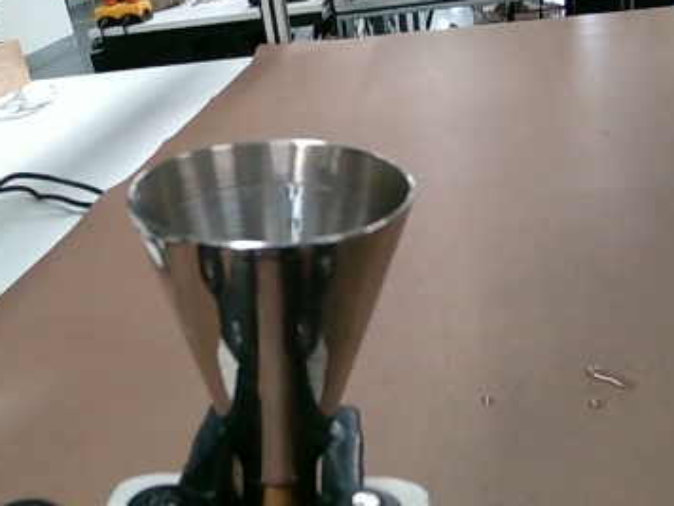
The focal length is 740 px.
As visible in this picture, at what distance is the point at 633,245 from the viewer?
0.551 m

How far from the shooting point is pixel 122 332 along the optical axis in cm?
53.8

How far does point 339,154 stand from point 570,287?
413 mm

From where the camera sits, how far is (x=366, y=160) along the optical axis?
0.131 meters

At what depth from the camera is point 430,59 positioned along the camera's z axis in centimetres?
115.0

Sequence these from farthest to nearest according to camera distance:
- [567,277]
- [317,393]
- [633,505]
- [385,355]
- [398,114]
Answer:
[398,114] > [567,277] > [385,355] > [633,505] > [317,393]

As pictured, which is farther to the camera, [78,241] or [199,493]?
[78,241]

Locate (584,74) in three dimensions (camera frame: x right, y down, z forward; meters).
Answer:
(0.327, -0.236, 0.959)

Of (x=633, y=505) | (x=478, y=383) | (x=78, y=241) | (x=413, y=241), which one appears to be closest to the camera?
(x=633, y=505)

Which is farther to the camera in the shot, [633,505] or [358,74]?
[358,74]

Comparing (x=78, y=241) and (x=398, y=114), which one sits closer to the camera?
(x=78, y=241)

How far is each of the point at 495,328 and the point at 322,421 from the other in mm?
367

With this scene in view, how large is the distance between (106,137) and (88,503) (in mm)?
731

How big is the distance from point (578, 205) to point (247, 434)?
54.6 centimetres

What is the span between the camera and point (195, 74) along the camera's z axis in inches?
51.99

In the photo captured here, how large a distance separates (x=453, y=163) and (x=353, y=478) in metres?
0.632

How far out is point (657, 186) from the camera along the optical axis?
2.083 ft

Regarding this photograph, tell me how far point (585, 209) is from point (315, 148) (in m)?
0.522

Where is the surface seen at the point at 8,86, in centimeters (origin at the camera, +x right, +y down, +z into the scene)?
(-63.9, -32.4, 139.3)

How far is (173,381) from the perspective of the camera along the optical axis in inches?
18.77

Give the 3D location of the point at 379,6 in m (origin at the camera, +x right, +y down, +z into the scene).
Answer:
(0.112, -0.648, 1.888)

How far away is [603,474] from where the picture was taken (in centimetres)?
36.2

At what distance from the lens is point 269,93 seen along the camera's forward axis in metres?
1.101
